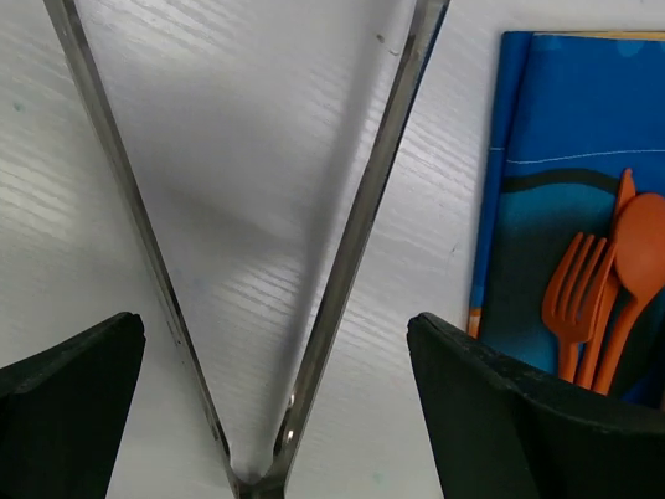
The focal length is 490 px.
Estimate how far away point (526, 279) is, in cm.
20.9
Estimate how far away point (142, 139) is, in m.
0.161
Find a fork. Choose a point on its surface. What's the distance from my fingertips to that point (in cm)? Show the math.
Where the fingertips would meet: pixel (274, 321), depth ≈ 14.9 cm
Fork: pixel (570, 310), depth ≈ 21.1 cm
Forward = object depth - fingertip depth = 21.1 - 14.9 = 6.2 cm
Right of the fingertips ≈ 12.7 cm
Down from the fingertips ≈ 0.2 cm
Distance = √(forward² + right² + down²) = √(6.2² + 12.7² + 0.2²) = 14.1 cm
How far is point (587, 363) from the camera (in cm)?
23.0
